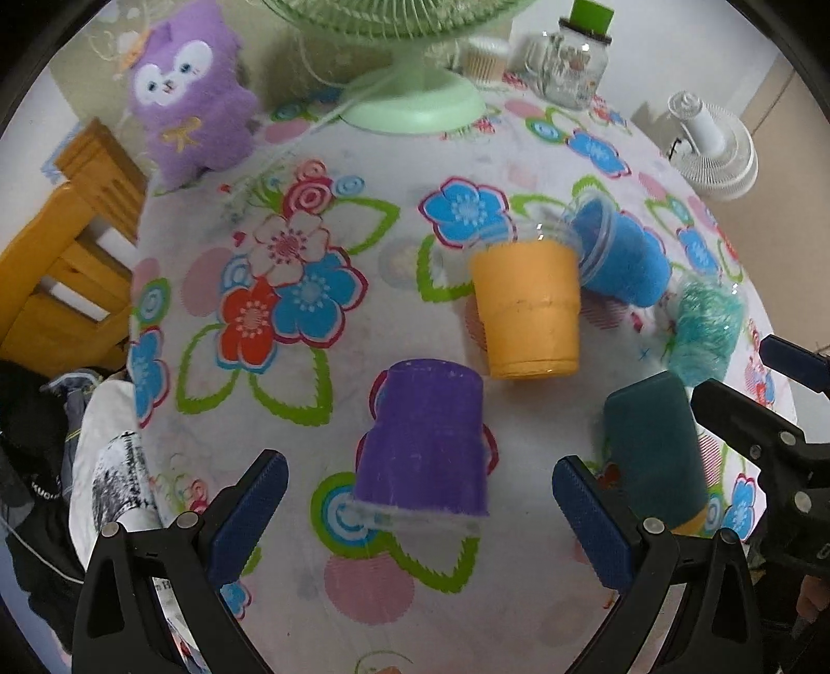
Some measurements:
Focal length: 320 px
With respect to the orange cup at column 528, row 306, does the purple cup at column 426, row 441 appear down or up in the frame?
down
Is the purple cup at column 426, row 441 under 0.035 meters across?
nope
